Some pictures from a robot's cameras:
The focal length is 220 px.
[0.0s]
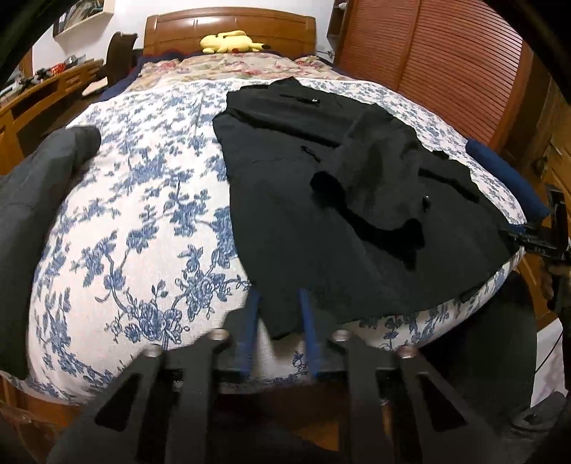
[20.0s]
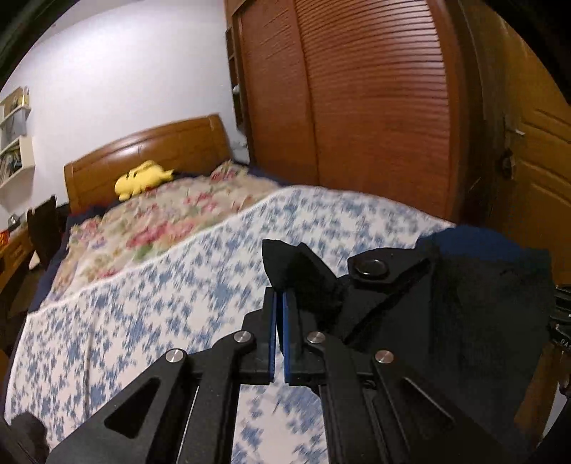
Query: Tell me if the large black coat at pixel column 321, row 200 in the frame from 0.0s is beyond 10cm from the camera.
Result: yes
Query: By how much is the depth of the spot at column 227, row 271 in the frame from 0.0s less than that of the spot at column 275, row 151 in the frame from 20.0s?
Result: 121.1cm
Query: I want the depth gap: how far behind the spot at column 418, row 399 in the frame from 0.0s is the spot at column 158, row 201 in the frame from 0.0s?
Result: 13.5cm
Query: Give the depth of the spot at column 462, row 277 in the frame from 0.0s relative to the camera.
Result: 15.0cm
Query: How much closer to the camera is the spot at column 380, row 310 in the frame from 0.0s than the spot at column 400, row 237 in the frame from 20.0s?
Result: 38.9cm
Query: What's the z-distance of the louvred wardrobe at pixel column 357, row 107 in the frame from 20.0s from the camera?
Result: 71.0cm
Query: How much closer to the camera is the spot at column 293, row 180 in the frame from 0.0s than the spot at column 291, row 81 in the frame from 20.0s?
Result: 74.0cm
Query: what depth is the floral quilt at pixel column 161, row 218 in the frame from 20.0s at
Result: 100.0cm
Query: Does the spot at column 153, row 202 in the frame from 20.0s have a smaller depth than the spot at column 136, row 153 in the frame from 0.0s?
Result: no
